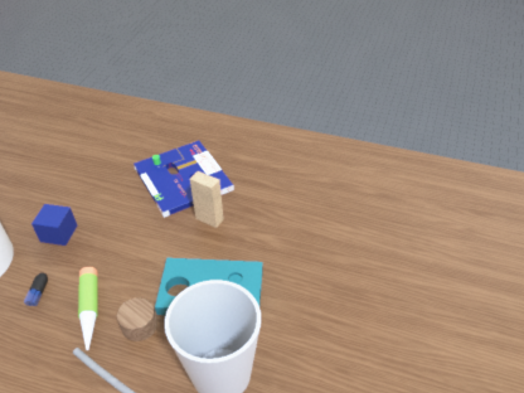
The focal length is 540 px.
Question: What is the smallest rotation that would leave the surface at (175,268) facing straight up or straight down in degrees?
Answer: Around 0°.

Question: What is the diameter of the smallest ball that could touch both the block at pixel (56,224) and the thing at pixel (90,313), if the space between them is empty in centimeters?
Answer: Around 5.4cm.

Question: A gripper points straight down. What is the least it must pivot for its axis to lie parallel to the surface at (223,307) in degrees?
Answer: Around 7°.

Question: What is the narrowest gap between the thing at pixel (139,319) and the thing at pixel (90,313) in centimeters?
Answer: Around 2.4cm.

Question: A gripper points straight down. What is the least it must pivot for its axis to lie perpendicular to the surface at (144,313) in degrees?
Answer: Around 1°.

